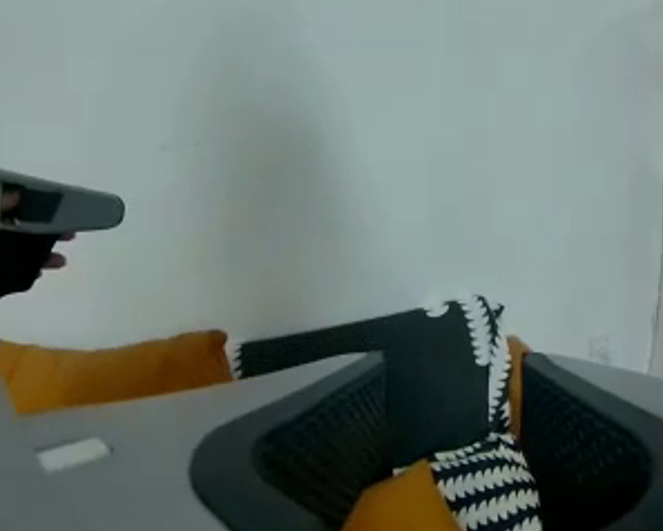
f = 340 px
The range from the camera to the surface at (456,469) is 56.2cm.
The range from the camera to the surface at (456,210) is 58.5cm.
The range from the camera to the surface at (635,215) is 57.3cm.
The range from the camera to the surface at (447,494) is 52.4cm.
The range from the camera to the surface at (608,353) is 70.2cm.
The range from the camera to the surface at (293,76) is 52.3cm.
